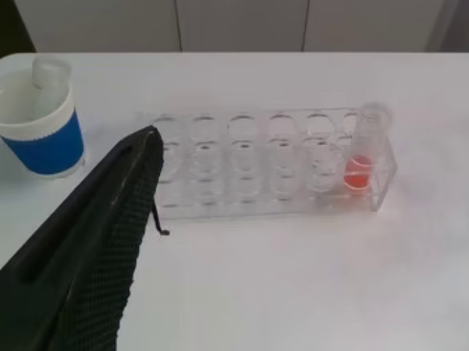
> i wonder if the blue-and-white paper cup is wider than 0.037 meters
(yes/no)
yes
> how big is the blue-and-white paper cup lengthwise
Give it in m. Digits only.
0.105
